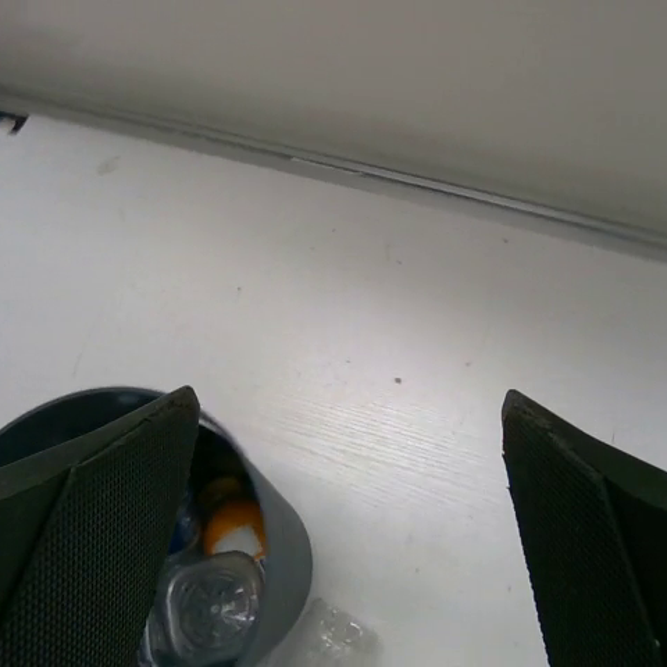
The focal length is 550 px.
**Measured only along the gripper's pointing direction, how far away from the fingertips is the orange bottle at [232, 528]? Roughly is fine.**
approximately 77 mm

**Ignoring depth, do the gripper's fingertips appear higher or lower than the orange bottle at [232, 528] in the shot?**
higher

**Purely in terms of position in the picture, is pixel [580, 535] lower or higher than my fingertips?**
lower

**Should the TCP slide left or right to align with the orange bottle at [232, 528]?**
left

